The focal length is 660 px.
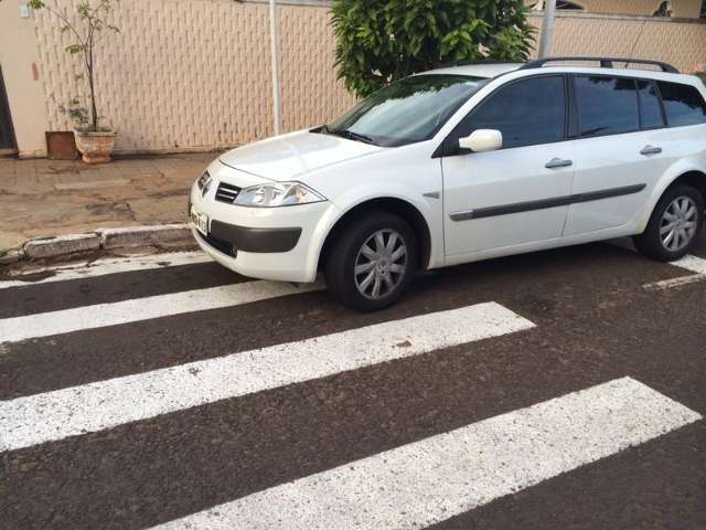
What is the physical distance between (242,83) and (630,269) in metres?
6.90

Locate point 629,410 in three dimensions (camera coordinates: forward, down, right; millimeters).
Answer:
(3521, 778, 1481)

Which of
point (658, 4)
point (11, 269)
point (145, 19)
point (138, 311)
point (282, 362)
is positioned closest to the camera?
point (282, 362)

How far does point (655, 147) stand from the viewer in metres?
5.64

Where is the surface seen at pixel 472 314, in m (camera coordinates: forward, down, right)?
(4.78, 0.36, 0.87)

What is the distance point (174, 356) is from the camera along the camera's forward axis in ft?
13.3

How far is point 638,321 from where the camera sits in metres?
4.70

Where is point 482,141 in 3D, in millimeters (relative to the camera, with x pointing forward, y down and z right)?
(4543, -850, 896)

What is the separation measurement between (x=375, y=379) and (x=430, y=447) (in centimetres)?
71

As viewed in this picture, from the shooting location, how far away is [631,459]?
310cm

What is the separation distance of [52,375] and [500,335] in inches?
110

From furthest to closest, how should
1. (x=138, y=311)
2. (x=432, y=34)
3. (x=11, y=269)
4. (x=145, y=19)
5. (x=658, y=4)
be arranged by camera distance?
(x=658, y=4) > (x=145, y=19) > (x=432, y=34) > (x=11, y=269) > (x=138, y=311)

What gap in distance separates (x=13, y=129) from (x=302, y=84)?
174 inches

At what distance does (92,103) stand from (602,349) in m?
7.81

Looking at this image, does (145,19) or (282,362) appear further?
(145,19)

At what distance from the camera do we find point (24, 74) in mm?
9000

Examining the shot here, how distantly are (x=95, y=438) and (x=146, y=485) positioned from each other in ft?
1.60

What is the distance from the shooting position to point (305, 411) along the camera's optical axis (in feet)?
11.3

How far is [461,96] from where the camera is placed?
16.3 feet

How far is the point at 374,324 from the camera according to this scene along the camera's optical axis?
4.56m

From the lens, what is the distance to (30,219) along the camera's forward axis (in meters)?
6.57

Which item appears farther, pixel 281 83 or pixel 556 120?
pixel 281 83

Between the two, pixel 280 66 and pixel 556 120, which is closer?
pixel 556 120
